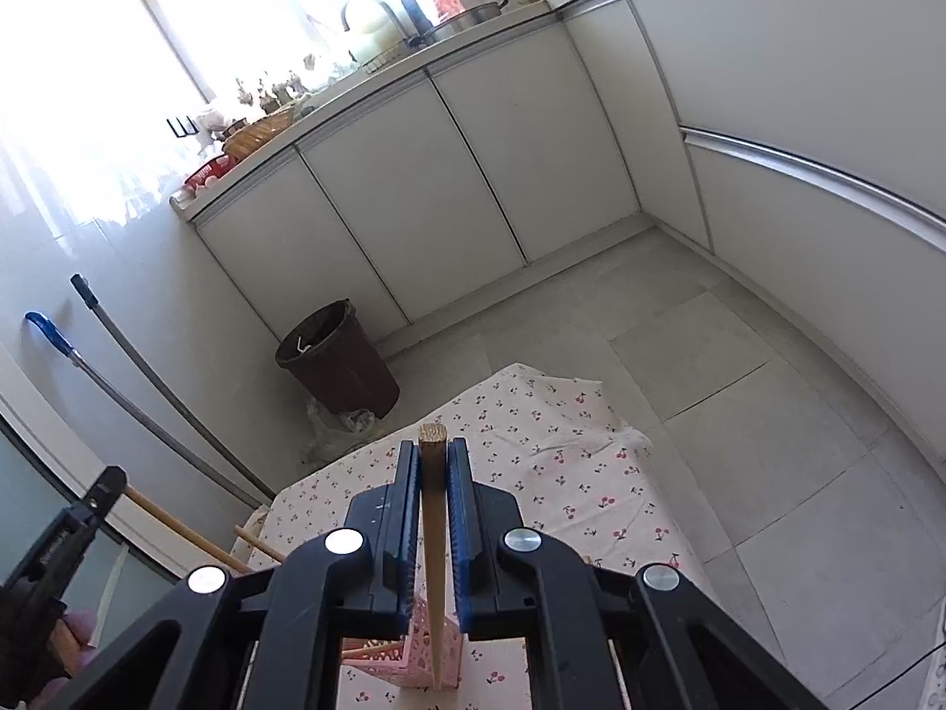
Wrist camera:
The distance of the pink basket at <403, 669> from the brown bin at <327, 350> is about 84.8 cm.
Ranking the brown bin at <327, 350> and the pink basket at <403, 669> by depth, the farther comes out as the brown bin.
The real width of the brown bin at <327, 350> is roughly 21.1 cm.
